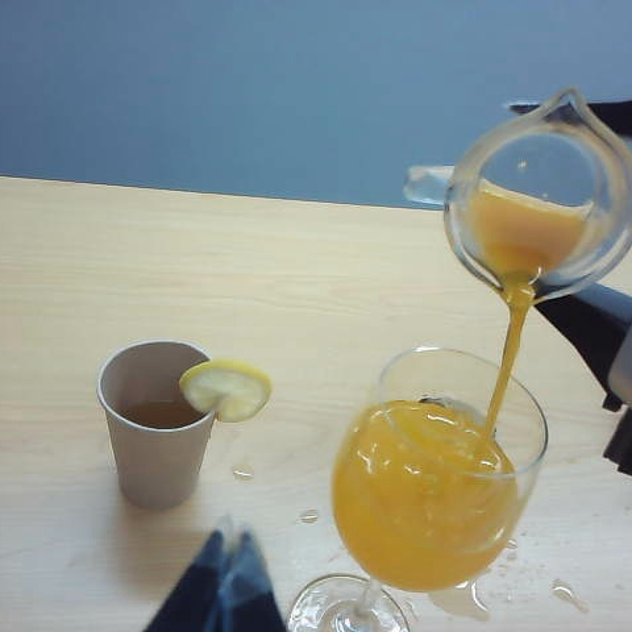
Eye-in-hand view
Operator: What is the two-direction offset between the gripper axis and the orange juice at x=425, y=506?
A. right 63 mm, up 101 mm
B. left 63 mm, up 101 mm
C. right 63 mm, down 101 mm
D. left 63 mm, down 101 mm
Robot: C
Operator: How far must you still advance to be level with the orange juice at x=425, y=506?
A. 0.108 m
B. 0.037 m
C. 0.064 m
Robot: A
